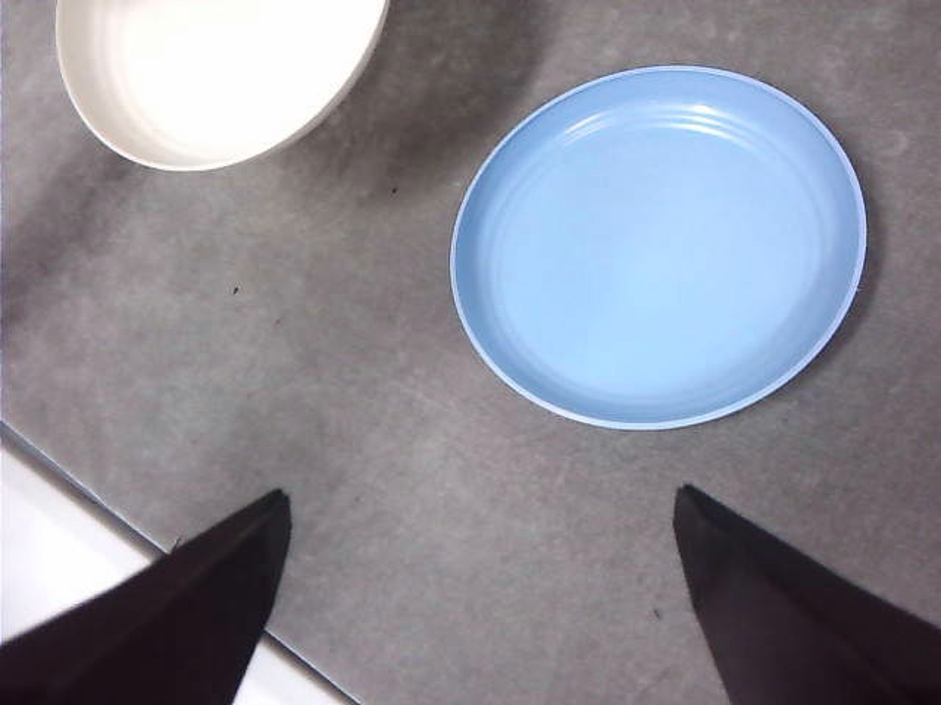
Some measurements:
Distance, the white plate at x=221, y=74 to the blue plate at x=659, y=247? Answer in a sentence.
The Euclidean distance from the white plate at x=221, y=74 to the blue plate at x=659, y=247 measures 0.265 meters.

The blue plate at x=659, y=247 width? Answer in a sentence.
The real width of the blue plate at x=659, y=247 is roughly 0.199 meters.

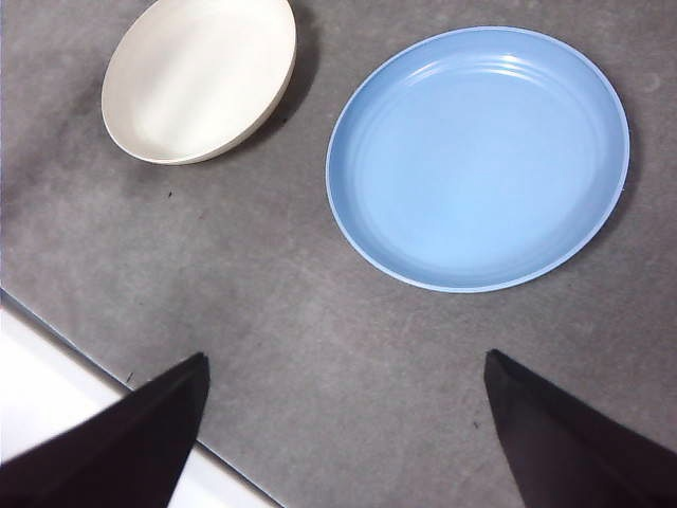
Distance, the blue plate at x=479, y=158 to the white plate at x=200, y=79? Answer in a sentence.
The Euclidean distance from the blue plate at x=479, y=158 to the white plate at x=200, y=79 measures 0.274 meters.

